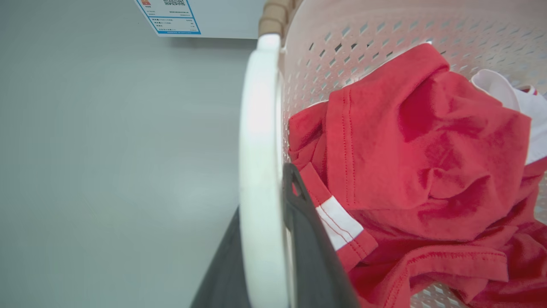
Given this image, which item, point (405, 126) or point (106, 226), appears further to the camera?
point (106, 226)

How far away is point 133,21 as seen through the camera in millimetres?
263

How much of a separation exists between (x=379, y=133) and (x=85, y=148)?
0.986 feet

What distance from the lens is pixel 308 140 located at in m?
0.173

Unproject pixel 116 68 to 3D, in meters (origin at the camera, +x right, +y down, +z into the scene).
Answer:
(-0.196, -0.118, 0.251)

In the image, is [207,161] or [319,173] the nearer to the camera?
[319,173]

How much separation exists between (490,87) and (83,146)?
422 millimetres

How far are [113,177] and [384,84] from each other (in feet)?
0.921

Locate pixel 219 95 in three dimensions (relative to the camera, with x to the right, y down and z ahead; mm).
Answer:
(-65, -81, 246)

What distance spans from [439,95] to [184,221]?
25.6 centimetres

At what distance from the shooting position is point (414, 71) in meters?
0.146

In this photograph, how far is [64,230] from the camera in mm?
211

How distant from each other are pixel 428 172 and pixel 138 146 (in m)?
0.282

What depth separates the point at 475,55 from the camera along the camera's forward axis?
17.1cm

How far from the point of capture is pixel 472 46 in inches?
6.42

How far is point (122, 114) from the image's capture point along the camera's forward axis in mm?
241

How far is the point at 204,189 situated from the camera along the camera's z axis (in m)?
0.234

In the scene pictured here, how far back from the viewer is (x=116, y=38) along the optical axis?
25.8cm

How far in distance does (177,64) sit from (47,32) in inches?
7.09

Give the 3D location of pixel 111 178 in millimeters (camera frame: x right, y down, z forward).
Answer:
(-181, 16, 227)

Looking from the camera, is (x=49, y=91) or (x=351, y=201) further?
(x=49, y=91)
